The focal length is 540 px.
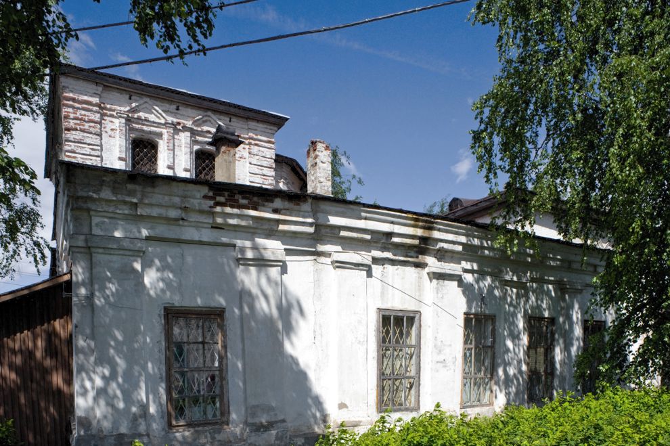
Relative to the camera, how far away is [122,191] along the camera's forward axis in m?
6.49

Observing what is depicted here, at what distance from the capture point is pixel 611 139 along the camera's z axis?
8.36 meters

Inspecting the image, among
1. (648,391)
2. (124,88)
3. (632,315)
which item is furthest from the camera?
(124,88)

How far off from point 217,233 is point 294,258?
1192 millimetres

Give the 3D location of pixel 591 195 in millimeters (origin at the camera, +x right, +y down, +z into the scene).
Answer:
(4153, -450, 8828)

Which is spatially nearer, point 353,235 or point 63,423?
point 63,423

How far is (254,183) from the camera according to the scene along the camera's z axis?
18.2m

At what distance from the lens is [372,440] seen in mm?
4957

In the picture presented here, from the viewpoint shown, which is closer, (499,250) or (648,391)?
(648,391)

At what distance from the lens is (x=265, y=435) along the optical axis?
7059 millimetres

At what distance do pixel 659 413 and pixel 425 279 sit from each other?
3.86 meters

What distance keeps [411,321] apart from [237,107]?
37.7 ft

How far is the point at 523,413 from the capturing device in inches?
222

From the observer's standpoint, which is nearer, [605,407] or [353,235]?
[605,407]

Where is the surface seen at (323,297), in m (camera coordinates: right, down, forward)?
(-0.17, 1.08, 7.89)

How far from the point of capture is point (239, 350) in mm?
7086

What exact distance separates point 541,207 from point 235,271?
16.4 feet

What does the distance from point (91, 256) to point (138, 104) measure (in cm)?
1141

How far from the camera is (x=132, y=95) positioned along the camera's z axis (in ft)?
53.9

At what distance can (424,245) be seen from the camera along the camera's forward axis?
8984 millimetres

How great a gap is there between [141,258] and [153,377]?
4.67 ft

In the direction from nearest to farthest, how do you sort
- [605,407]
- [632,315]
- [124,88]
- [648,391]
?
[605,407] < [648,391] < [632,315] < [124,88]

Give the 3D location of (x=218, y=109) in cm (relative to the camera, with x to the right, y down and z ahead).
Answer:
(-383, -371, 1786)
